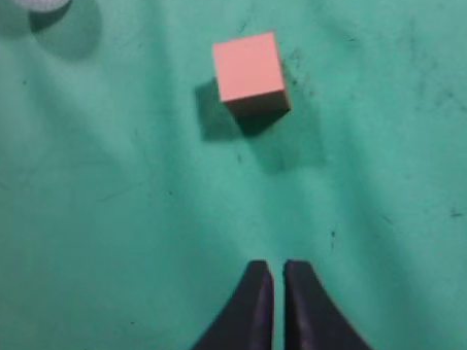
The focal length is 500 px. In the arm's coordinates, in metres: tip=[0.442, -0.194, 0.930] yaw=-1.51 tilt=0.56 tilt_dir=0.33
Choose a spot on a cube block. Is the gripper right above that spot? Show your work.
Cube block: pixel (248, 65)
Where the gripper would land: (313, 235)
Error right in the picture ≈ -0.029 m
Error up in the picture ≈ 0.082 m
Picture right, in the arm's axes = (cos(yaw), sin(yaw)) = (cos(-1.51), sin(-1.51)) = (0.061, -0.998)
Picture up, in the arm's axes = (-sin(yaw), cos(yaw)) = (0.998, 0.061)
Move = error right · picture right + error up · picture up = -0.029 · (0.061, -0.998) + 0.082 · (0.998, 0.061) = (0.080, 0.034) m
Goal = tip + move = (0.442, -0.194) + (0.080, 0.034) = (0.522, -0.160) m
Length of the move = √(0.080² + 0.034²) = 0.087 m
Lined up (within 0.02 m)? 0.087 ≥ 0.02, so no
